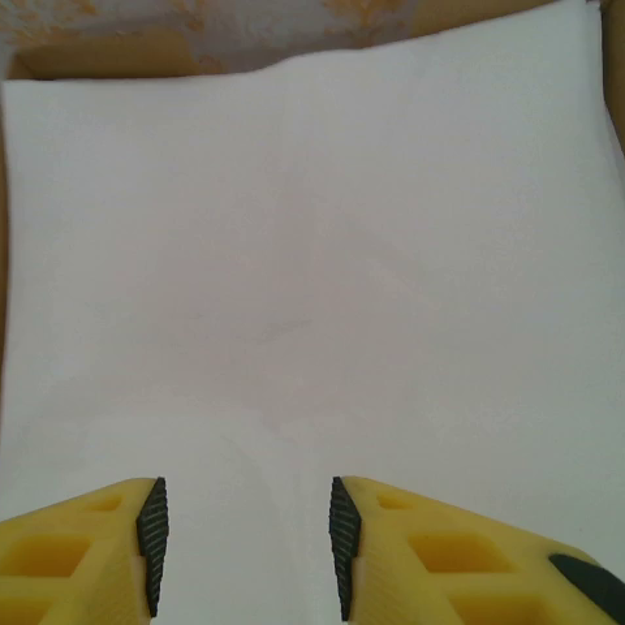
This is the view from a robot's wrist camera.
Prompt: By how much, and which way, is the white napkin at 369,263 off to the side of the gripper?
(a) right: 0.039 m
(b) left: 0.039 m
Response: a

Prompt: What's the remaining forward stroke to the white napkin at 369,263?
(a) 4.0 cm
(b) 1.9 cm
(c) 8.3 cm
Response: c

